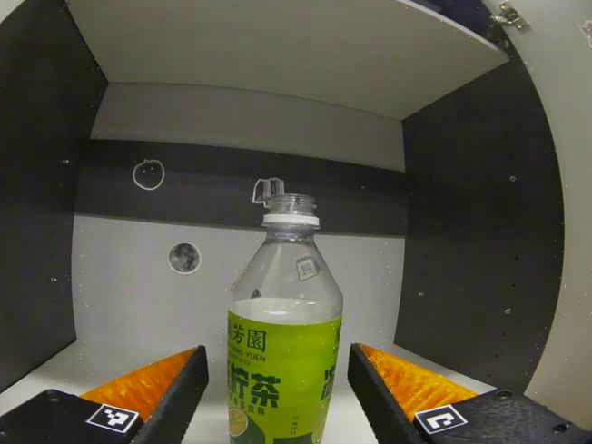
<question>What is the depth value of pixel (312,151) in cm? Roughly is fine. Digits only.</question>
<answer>38</answer>
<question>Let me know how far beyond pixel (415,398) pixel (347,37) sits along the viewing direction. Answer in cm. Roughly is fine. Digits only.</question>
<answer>16</answer>
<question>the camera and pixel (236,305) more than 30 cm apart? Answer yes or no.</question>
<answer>no</answer>
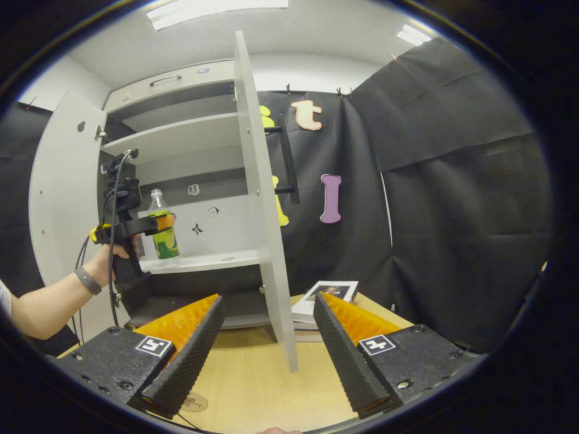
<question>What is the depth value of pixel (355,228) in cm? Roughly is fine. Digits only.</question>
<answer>104</answer>
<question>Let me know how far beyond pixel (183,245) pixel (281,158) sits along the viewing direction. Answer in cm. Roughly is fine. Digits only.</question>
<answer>31</answer>
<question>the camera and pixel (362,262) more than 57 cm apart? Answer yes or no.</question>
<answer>yes</answer>
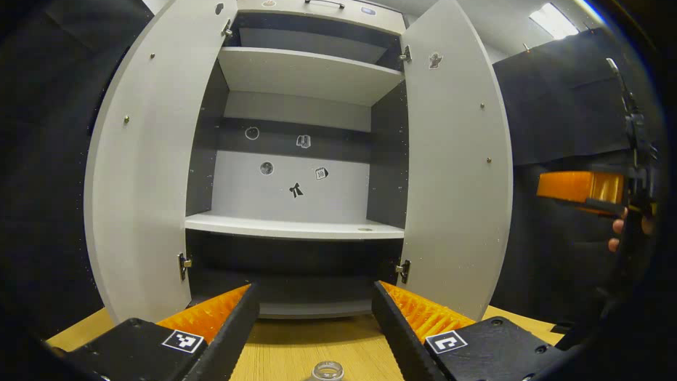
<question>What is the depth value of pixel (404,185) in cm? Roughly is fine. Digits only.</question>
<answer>52</answer>
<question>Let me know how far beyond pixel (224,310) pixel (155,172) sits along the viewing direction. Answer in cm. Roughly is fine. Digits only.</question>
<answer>14</answer>
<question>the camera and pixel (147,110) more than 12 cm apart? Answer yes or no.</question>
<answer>yes</answer>
